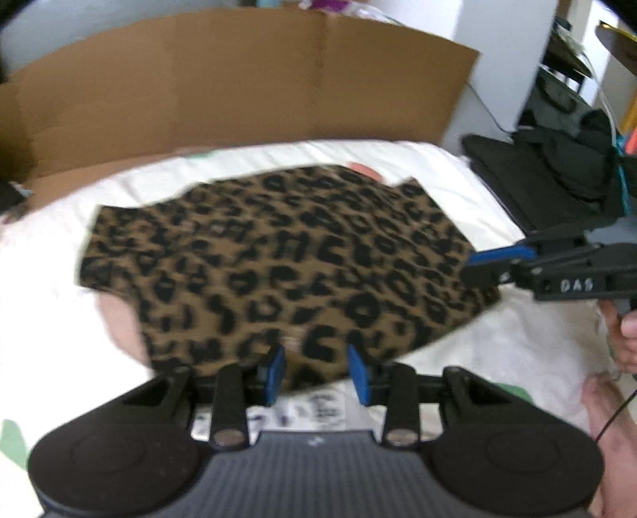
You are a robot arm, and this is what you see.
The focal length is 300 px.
The range from the camera to the spot at column 367, row 244 is 23.7 cm.
The camera is separated from the spot at column 78, row 210 by 25.4 cm.
Looking through the camera, the spot at column 533, row 376 is about 18.9 cm away.
Out of the spot at column 90, row 195 and the spot at column 325, row 314, the one further from the camera is the spot at column 90, row 195.
The spot at column 339, row 88 lies at roughly 35.6 cm from the camera.
From where the picture was taken, the spot at column 317, row 98 is about 37.1 cm away.
